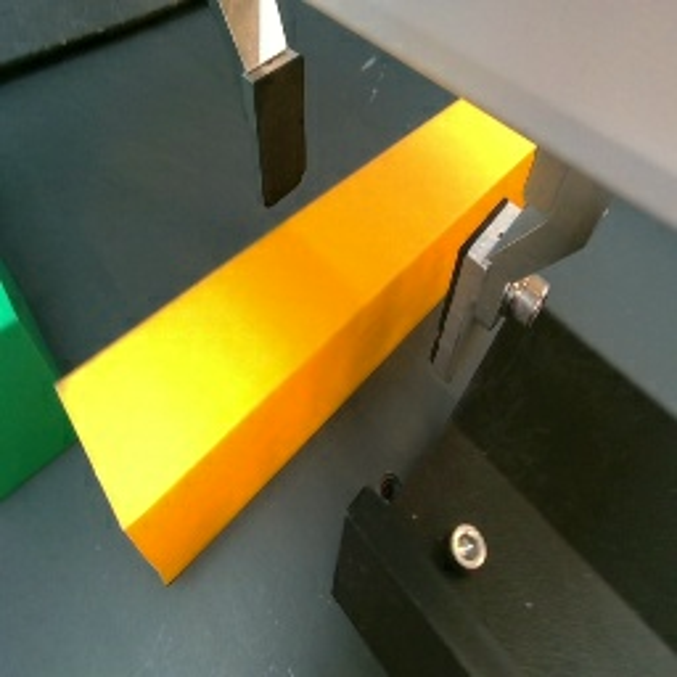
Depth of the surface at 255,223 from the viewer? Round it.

roughly 0.19 m

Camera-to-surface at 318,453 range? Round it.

roughly 0.14 m

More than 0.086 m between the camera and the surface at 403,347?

yes

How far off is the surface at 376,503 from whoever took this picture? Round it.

roughly 0.08 m

